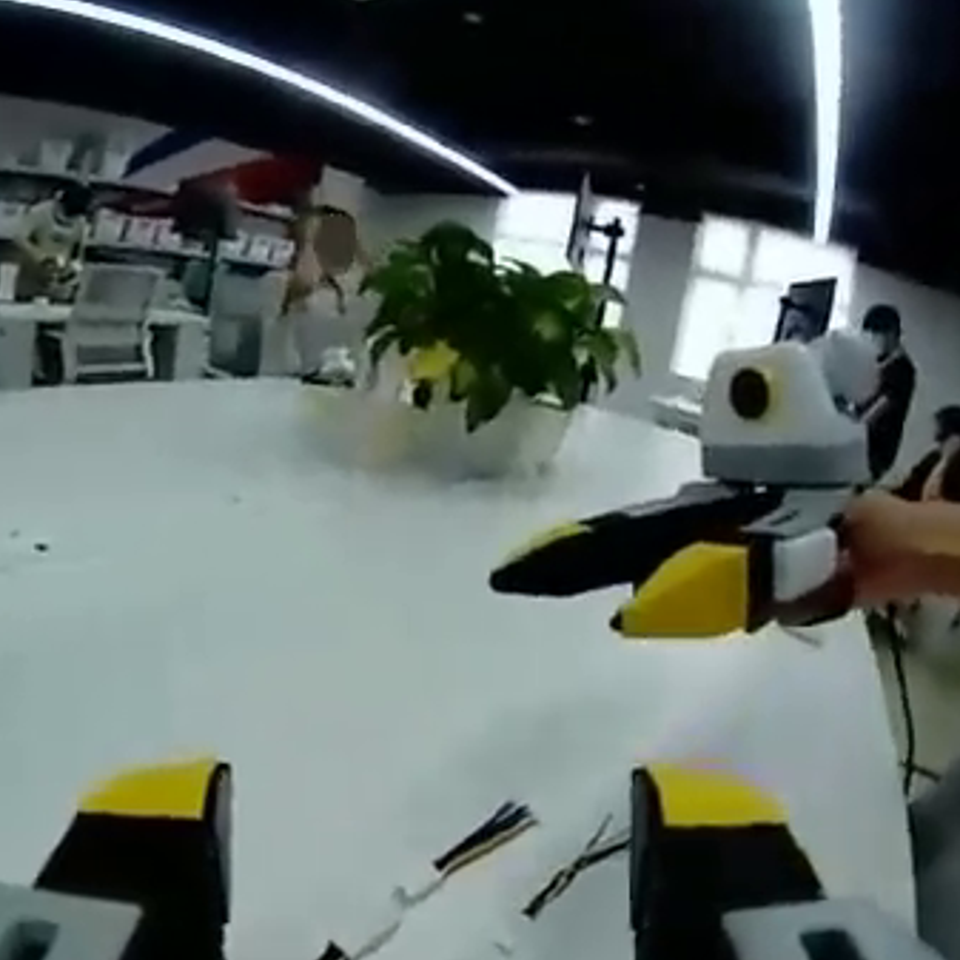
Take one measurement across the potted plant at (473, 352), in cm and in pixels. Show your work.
Actual size ≈ 26.1 cm
Edge pixels: (414, 410), (557, 271)
Size in pixels = √((557 − 414)² + (410 − 271)²) = 199 px
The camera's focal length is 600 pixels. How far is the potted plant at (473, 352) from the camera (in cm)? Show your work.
Depth = focal length × actual size / size in pixels = 600 × 26.1 / 199 = 78.7 cm
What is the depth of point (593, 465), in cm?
100.7
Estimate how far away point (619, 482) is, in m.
0.918
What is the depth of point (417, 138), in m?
4.881
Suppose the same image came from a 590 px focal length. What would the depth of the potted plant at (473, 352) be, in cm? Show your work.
Depth = focal length × actual size / size in pixels = 590 × 26.1 / 199 = 77.4 cm
